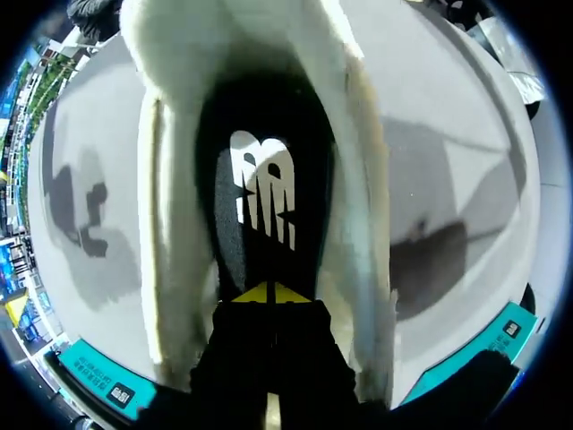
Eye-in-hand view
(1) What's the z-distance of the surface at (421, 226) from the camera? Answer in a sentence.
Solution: Measured from the camera, the surface at (421, 226) is 5.2 inches away.
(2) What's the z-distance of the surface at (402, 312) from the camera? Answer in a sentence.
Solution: Measured from the camera, the surface at (402, 312) is 5.6 inches away.
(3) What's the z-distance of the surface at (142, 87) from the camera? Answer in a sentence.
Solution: Measured from the camera, the surface at (142, 87) is 4.9 inches away.
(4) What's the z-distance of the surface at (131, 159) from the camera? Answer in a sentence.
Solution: Measured from the camera, the surface at (131, 159) is 5.3 inches away.
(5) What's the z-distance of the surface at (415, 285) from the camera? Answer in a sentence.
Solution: Measured from the camera, the surface at (415, 285) is 5.5 inches away.
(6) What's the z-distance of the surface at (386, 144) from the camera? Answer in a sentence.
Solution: Measured from the camera, the surface at (386, 144) is 4.9 inches away.
